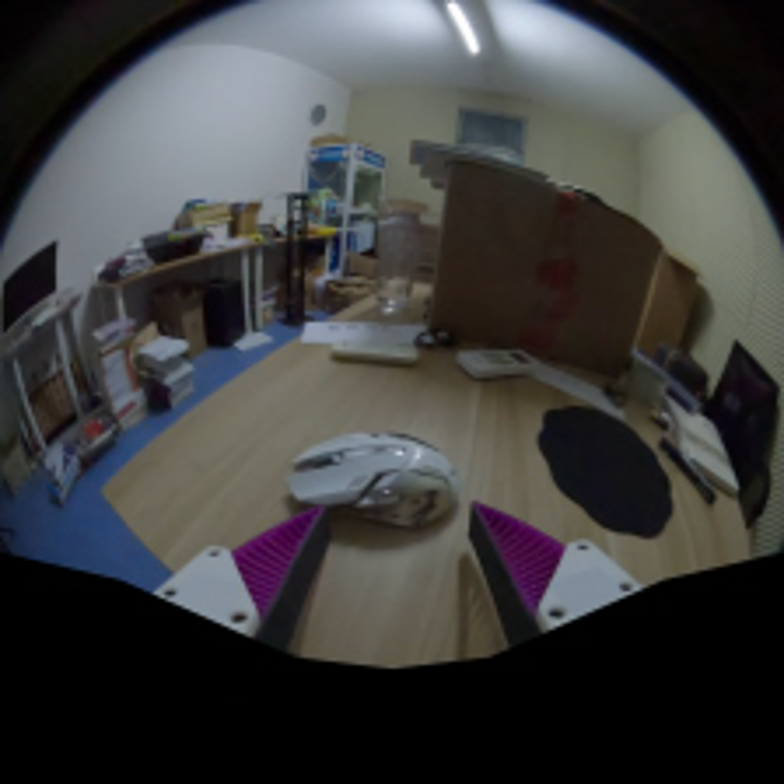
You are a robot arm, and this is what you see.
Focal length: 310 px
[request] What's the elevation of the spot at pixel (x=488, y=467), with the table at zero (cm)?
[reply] It's 0.0 cm up.
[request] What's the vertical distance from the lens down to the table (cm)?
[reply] It's 18.6 cm up.
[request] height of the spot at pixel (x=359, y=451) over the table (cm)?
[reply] Its height is 3.6 cm.
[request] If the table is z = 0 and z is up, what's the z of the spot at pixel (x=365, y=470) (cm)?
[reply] It's 3.6 cm up.
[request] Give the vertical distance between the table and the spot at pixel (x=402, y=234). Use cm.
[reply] Its height is 16.8 cm.
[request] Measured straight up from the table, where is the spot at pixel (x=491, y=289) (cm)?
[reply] Its height is 10.3 cm.
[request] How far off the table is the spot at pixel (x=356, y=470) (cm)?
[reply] Its height is 3.4 cm.
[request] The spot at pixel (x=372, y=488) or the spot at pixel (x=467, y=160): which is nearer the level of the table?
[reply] The spot at pixel (x=372, y=488) is lower.
